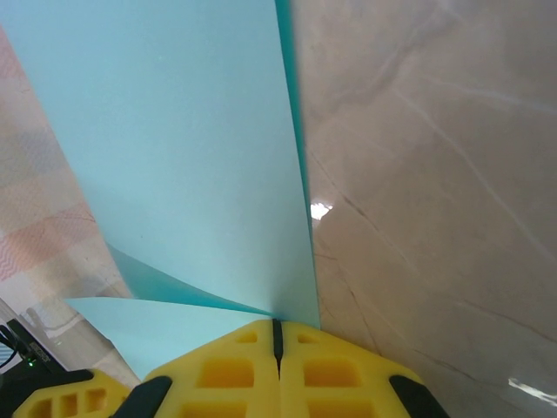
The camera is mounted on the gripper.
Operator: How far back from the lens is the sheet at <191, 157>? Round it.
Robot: Its depth is about 8 cm.
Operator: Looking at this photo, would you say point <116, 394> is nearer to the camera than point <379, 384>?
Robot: no
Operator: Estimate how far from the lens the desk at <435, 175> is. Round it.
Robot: Looks like 5 cm.
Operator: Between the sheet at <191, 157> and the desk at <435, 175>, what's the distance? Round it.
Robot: Straight line: 5 cm.
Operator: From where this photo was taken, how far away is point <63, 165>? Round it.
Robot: Estimated at 13 cm.
